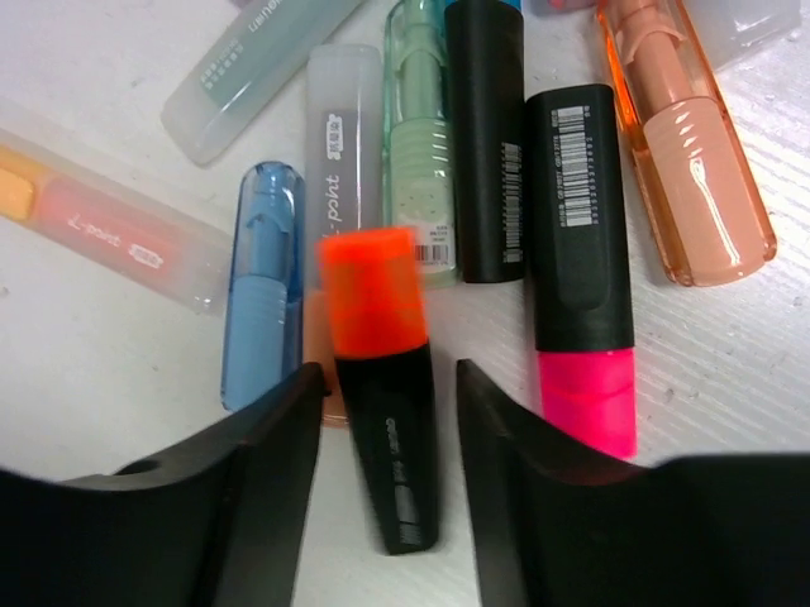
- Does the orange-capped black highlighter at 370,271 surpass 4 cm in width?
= no
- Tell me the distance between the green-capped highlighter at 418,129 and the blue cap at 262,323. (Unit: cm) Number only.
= 7.7
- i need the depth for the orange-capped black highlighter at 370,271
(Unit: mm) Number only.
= 127
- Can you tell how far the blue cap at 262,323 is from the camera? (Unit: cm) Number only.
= 16.1
